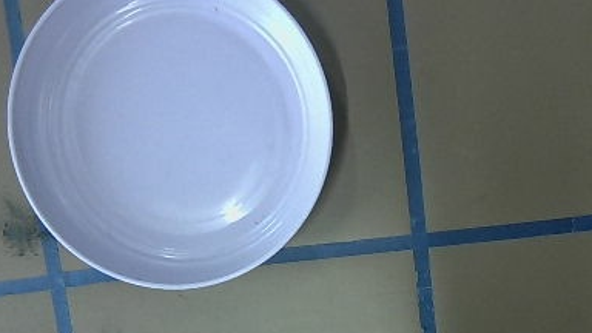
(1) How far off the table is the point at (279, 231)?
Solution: ~20 millimeters
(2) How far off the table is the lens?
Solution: ~458 millimeters
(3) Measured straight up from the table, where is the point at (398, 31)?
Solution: ~0 millimeters
